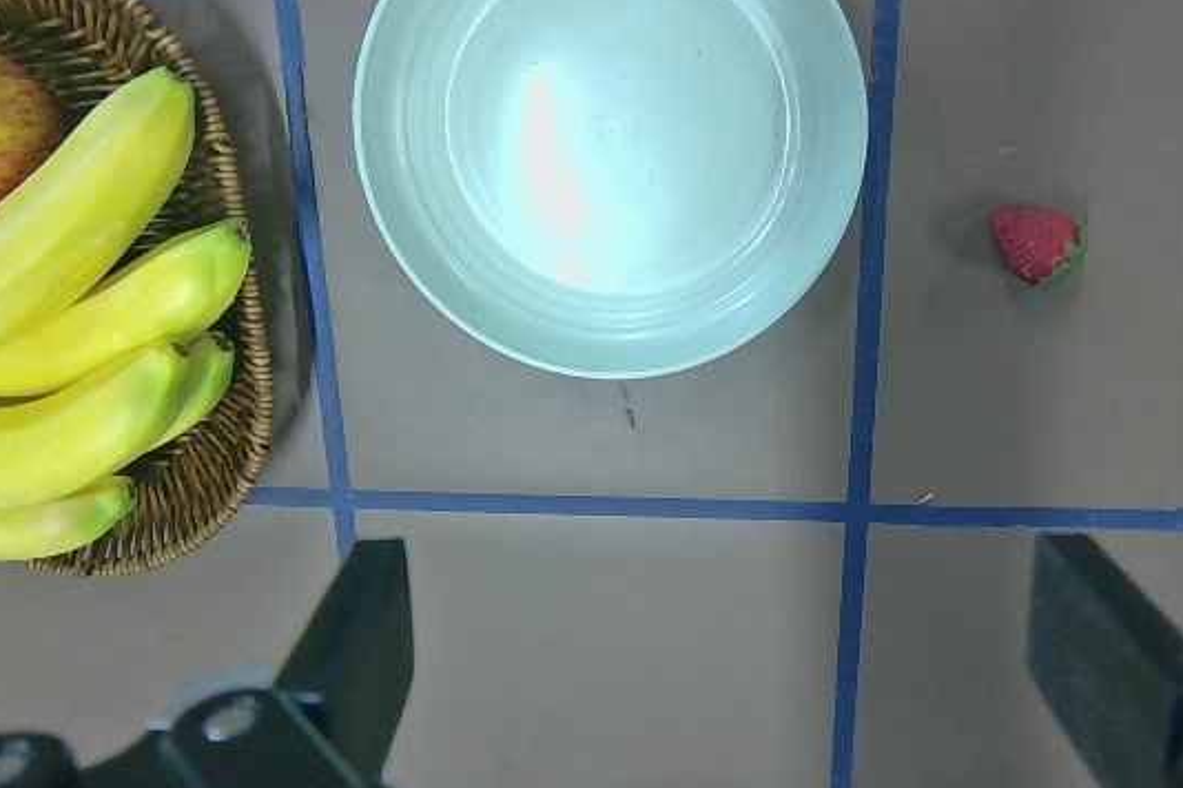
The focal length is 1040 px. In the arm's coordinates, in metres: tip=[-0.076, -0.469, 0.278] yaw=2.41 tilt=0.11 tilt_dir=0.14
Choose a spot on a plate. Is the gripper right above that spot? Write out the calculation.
Plate: pixel (610, 105)
Going straight down, the gripper lands at: (735, 208)
Offset right in the picture ≈ -0.051 m
Offset up in the picture ≈ 0.042 m
Picture right, in the arm's axes = (cos(yaw), sin(yaw)) = (cos(2.41), sin(2.41)) = (-0.744, 0.668)
Picture up, in the arm's axes = (-sin(yaw), cos(yaw)) = (-0.668, -0.744)
Move = offset right × picture right + offset up × picture up = -0.051 × (-0.744, 0.668) + 0.042 × (-0.668, -0.744) = (0.010, -0.065) m
New position = tip + move = (-0.076, -0.469) + (0.010, -0.065) = (-0.066, -0.534) m
Distance to move = √(0.010² + (-0.065)²) = 0.066 m
Lined up (within 0.02 m)? 0.066 ≥ 0.02, so no
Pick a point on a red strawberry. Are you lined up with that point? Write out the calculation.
Red strawberry: pixel (1037, 237)
Going straight down, the gripper lands at: (735, 208)
Offset right in the picture ≈ 0.114 m
Offset up in the picture ≈ -0.008 m
Picture right, in the arm's axes = (cos(yaw), sin(yaw)) = (cos(2.41), sin(2.41)) = (-0.744, 0.668)
Picture up, in the arm's axes = (-sin(yaw), cos(yaw)) = (-0.668, -0.744)
Move = offset right × picture right + offset up × picture up = 0.114 × (-0.744, 0.668) + (-0.008) × (-0.668, -0.744) = (-0.079, 0.082) m
New position = tip + move = (-0.076, -0.469) + (-0.079, 0.082) = (-0.155, -0.387) m
Distance to move = √((-0.079)² + 0.082²) = 0.114 m
Lined up (within 0.02 m)? 0.114 ≥ 0.02, so no
